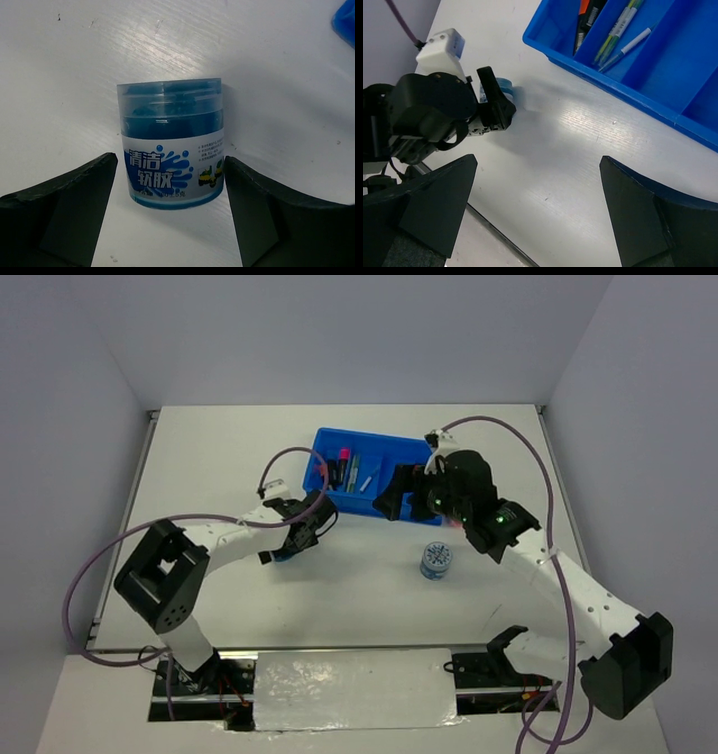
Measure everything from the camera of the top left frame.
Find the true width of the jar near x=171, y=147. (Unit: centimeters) 5.9 centimeters
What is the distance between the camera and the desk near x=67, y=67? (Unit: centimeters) 17.3 centimeters
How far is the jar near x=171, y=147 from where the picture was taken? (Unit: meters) 0.111 meters
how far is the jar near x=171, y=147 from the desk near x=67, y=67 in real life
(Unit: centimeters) 12.1 centimeters
